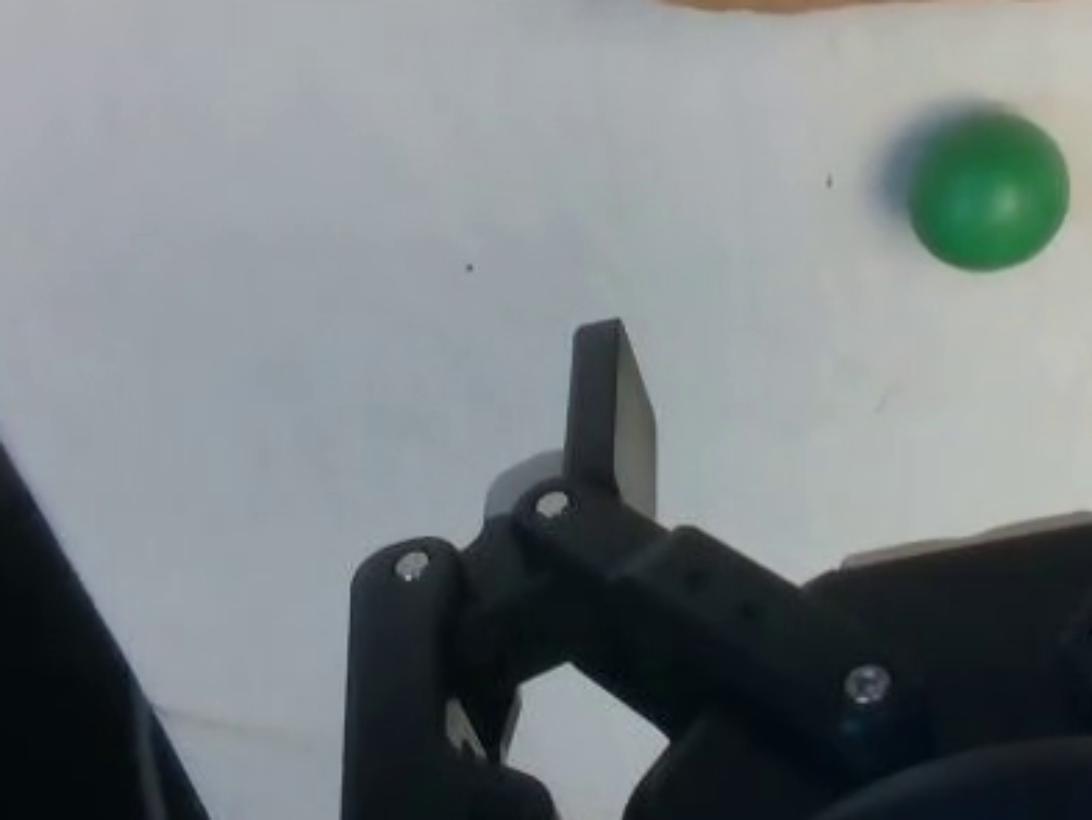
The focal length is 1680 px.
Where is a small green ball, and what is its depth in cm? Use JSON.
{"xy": [990, 179], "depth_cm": 44.7}
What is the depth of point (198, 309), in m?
0.536
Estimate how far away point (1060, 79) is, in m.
0.465
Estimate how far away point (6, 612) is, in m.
1.790
